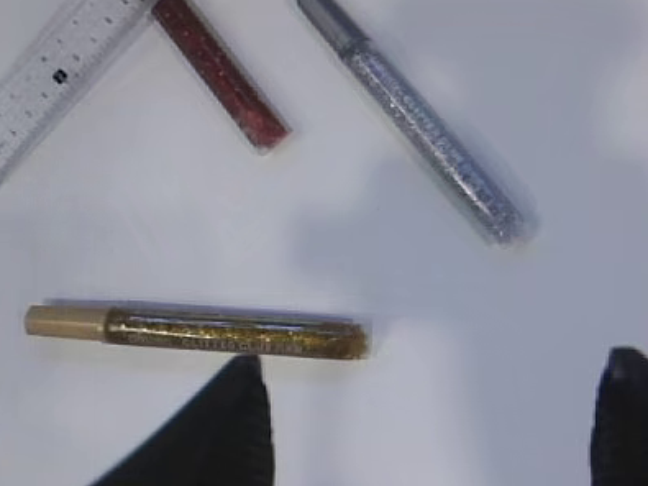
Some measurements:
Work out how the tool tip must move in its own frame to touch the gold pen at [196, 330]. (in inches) left: 3.3; down: 3.7; forward: 6.1
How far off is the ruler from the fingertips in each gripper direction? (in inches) left: 5.0; up: 0.3; forward: 9.2
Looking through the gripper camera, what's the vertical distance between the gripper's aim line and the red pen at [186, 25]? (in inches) up: 0.2
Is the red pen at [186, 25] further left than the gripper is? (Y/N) Y.
